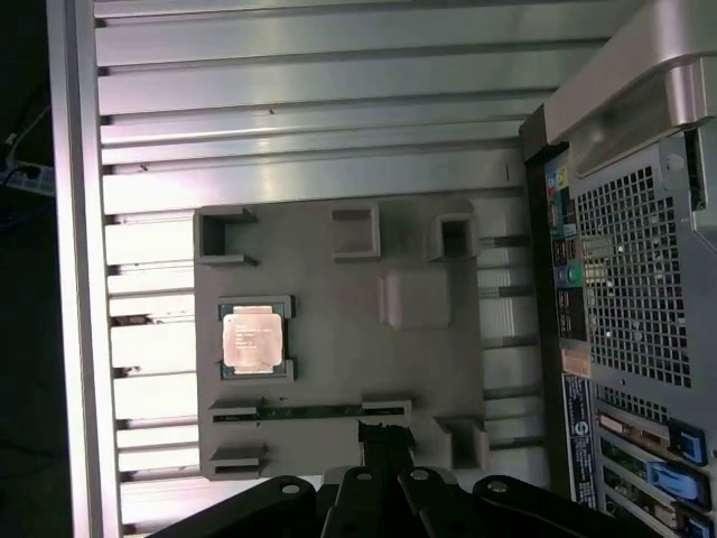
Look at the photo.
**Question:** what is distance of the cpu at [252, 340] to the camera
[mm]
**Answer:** 323 millimetres.

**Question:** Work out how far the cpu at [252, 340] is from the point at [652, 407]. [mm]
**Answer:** 251 millimetres.

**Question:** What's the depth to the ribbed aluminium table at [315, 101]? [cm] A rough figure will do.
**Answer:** 35 centimetres.

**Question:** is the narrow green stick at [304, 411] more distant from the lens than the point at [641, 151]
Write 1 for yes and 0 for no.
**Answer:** 1

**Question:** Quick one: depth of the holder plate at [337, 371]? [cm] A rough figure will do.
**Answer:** 34 centimetres.

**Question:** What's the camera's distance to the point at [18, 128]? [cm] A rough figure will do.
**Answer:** 115 centimetres.

